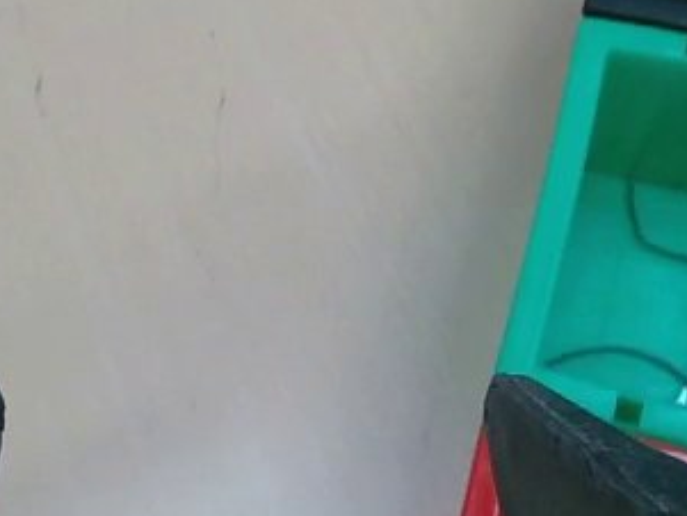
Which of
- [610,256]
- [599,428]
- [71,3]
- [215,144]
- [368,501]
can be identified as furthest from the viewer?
[71,3]

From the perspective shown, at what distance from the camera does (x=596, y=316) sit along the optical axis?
31.5cm

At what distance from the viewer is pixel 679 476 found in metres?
0.099

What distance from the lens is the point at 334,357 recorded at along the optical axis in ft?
1.045

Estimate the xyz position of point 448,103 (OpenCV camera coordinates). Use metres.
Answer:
(0.040, -0.059, 0.352)

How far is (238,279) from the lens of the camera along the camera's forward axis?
33.1 centimetres

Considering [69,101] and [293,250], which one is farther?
[69,101]

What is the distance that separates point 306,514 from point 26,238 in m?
0.153

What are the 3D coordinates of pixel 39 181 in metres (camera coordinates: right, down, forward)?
(-0.122, -0.031, 0.351)

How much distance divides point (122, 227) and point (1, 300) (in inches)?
2.13

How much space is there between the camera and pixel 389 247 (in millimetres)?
332

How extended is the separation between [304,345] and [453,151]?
0.094 metres

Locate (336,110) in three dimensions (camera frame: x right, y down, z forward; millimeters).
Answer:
(-3, -57, 354)

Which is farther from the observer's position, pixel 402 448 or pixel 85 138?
pixel 85 138

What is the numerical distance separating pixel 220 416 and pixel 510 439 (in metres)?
0.187

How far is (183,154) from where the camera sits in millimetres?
351

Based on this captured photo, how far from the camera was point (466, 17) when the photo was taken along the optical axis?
14.40 inches

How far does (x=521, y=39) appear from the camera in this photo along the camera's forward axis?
0.360 meters

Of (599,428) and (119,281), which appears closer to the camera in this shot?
(599,428)

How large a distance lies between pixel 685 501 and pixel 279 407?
23.1 centimetres

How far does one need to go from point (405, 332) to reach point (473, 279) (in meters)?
0.031

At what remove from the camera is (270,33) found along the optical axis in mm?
369

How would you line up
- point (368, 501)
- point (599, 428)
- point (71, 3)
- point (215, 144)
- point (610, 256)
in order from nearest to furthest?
point (599, 428), point (368, 501), point (610, 256), point (215, 144), point (71, 3)
